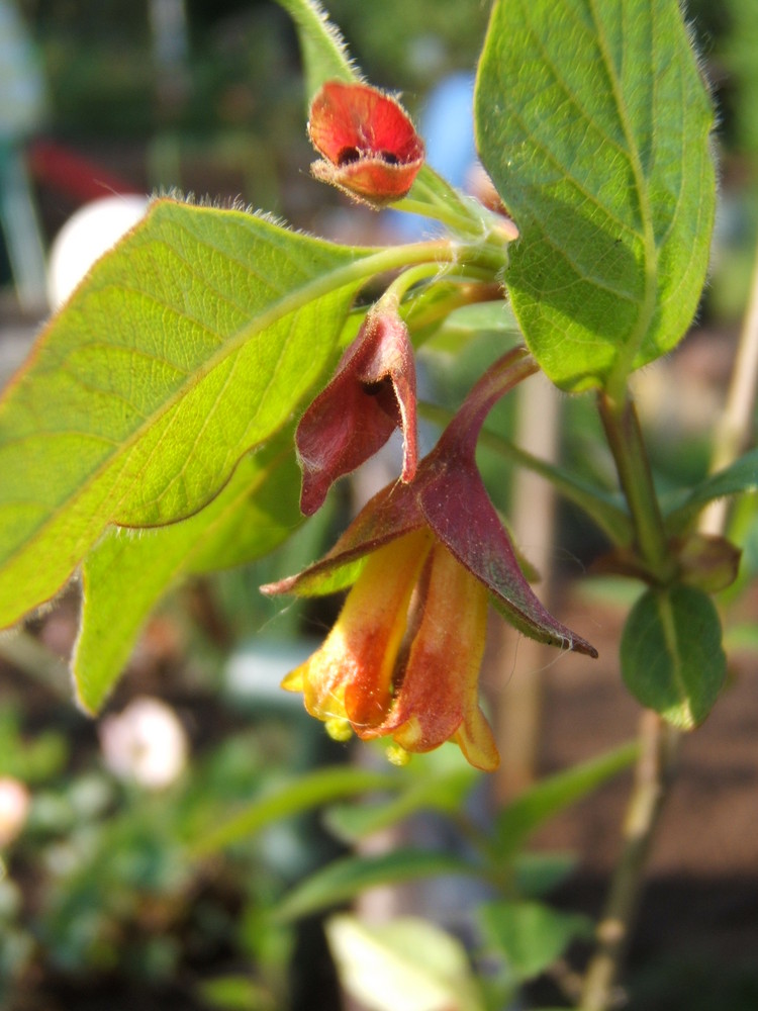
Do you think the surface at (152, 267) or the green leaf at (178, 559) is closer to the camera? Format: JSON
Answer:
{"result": "surface at (152, 267)"}
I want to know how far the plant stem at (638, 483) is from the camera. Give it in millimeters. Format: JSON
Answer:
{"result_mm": 91}
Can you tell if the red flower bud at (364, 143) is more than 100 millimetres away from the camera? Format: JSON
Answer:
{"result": false}
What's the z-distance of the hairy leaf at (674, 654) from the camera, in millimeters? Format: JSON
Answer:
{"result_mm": 91}
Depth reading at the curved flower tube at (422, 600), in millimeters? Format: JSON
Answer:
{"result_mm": 81}
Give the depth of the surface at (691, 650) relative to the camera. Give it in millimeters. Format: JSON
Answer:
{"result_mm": 91}
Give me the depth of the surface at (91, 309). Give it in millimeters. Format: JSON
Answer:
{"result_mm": 72}
